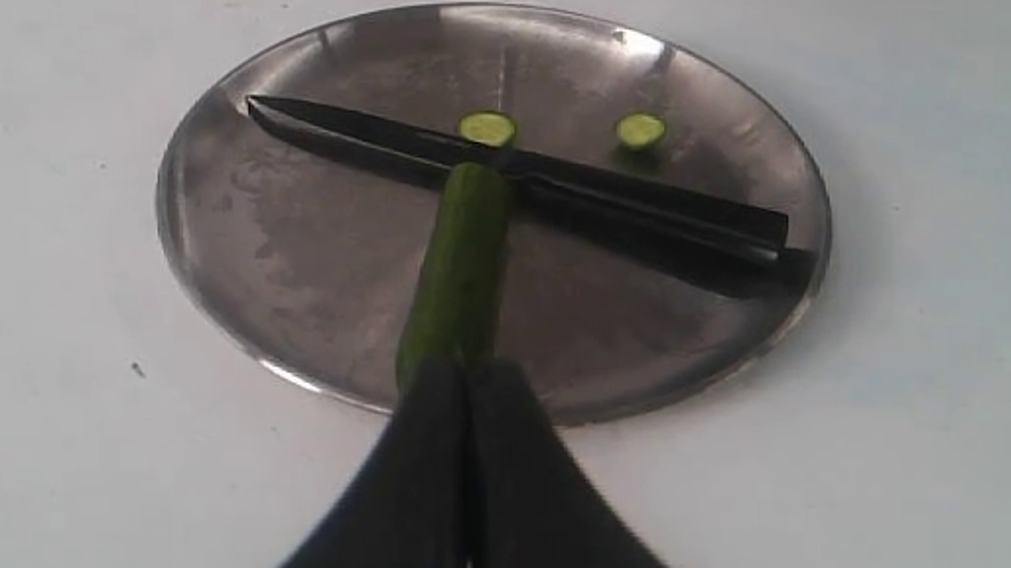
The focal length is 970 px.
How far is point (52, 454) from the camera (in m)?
0.290
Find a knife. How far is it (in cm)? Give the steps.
Position in the image: (578, 196)
Edges: (256, 121), (783, 246)
Size in pixels = √((783 − 256)² + (246 − 121)²) = 542 px
Actual size ≈ 22.1 cm
Distance from the camera = focal length × actual size ÷ size in pixels = 970 × 22.1 ÷ 542 = 39.6 cm
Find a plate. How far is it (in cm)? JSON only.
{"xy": [296, 249], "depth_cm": 36.0}
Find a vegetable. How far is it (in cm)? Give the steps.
Position in the image: (454, 312)
Edges: (421, 272), (499, 295)
Size in pixels = √((499 − 421)² + (295 − 272)²) = 81 px
Actual size ≈ 2.8 cm
Distance from the camera = focal length × actual size ÷ size in pixels = 970 × 2.8 ÷ 81 = 33.5 cm
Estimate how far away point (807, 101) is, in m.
0.458
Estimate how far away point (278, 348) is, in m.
0.319
